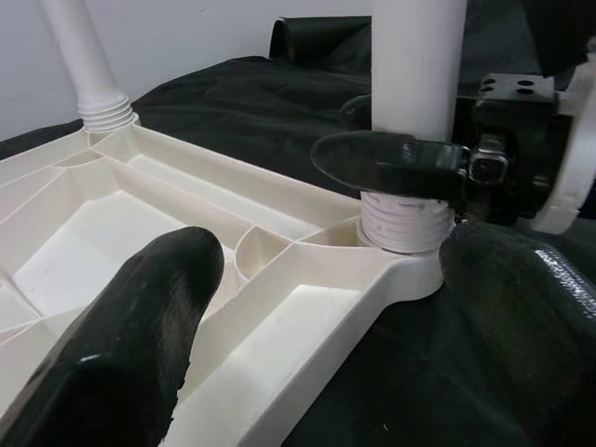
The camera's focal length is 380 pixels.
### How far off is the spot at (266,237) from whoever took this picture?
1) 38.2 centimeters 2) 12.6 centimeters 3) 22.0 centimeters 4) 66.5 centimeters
3)

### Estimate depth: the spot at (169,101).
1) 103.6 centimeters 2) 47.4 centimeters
2)

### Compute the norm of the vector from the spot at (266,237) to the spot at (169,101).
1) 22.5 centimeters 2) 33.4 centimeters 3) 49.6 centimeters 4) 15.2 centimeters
2)

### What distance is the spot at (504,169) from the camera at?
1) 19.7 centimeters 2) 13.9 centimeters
2)

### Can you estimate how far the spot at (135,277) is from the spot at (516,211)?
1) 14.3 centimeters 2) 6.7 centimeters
1)

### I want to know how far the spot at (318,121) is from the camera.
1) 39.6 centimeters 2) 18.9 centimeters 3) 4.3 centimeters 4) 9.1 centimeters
1)

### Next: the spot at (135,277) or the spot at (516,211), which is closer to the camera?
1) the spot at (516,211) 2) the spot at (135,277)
2)

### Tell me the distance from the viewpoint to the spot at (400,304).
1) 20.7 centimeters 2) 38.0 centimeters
1)

